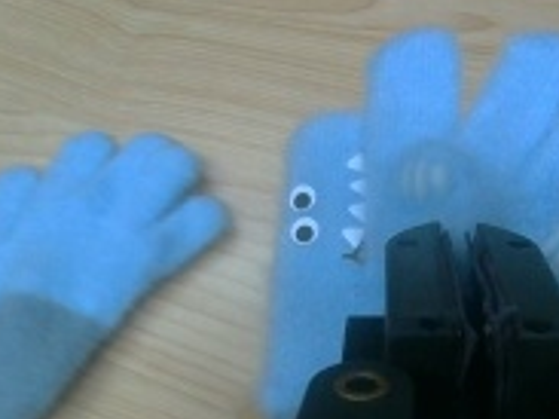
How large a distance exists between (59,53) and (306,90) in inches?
4.22

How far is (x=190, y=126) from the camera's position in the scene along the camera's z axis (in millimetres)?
261

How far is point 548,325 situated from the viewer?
0.074 metres

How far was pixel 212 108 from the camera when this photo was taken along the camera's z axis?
264 mm

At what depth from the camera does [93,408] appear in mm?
210

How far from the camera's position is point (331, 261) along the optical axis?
0.696 ft

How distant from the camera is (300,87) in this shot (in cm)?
26.1

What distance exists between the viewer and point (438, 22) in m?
0.265

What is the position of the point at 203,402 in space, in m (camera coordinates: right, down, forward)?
(-0.022, 0.058, 0.203)

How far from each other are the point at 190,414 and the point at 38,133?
13.1cm

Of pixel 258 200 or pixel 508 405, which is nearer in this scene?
pixel 508 405

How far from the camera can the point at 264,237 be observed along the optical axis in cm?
22.9

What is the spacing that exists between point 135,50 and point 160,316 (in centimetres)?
12.1

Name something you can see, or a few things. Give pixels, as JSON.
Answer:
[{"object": "blue glove", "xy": [539, 163]}]

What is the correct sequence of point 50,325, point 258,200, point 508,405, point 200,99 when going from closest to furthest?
point 508,405, point 50,325, point 258,200, point 200,99

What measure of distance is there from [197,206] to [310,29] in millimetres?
94

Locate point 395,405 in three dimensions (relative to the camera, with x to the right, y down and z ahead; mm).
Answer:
(12, 20, 66)

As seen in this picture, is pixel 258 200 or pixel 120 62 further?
pixel 120 62
